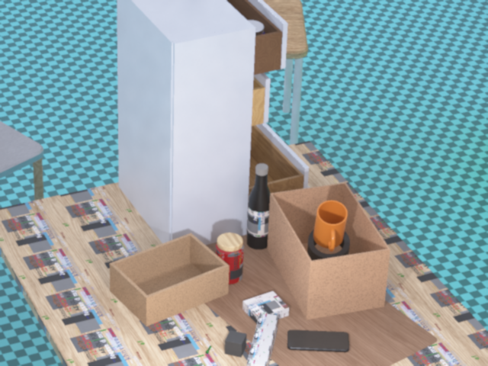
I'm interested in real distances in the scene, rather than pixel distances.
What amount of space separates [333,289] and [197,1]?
2.541 feet

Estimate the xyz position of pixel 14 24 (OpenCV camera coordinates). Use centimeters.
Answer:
(-91.6, -63.5, 625.3)

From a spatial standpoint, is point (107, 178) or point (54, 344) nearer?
point (54, 344)

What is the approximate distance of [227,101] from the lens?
3777 mm

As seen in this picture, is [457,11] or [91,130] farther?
[457,11]

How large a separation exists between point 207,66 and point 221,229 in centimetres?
48.4

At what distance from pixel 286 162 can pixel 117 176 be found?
4.408 ft

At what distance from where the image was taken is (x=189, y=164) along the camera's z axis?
3823 mm

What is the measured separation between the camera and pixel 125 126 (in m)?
4.041

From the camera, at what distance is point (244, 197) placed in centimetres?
396.0

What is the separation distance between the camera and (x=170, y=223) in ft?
12.803

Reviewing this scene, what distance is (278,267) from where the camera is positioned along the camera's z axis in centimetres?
390.1

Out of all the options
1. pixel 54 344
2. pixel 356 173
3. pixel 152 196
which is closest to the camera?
pixel 54 344

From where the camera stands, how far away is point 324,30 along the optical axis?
6.298 m

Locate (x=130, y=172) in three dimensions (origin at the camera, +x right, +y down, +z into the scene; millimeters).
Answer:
(-298, -27, 4087)

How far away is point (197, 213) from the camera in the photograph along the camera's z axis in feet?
12.846

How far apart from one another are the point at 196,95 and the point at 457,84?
243.0 cm
